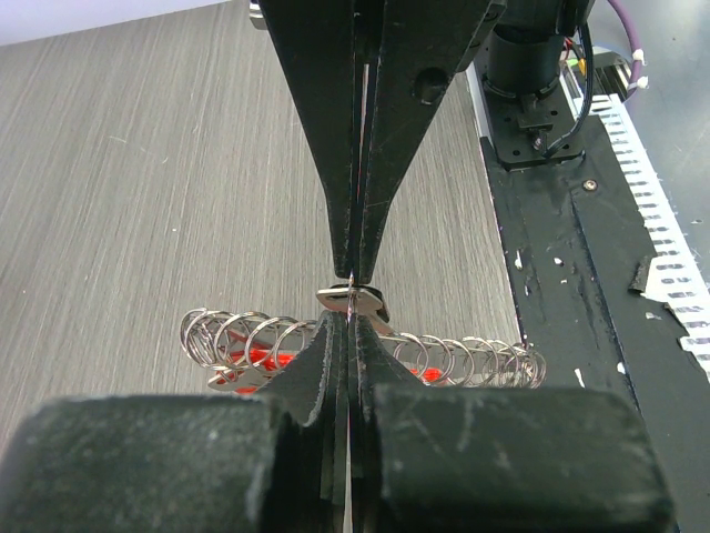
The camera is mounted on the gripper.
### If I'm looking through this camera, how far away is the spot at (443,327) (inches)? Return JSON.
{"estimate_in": 12.5}

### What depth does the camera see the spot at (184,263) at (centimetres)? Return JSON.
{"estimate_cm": 38.7}

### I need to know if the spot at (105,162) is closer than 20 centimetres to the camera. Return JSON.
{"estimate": false}

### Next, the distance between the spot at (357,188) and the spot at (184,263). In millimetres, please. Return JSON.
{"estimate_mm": 300}

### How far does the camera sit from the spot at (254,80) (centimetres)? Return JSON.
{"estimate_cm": 49.4}

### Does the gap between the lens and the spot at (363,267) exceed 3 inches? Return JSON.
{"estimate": true}

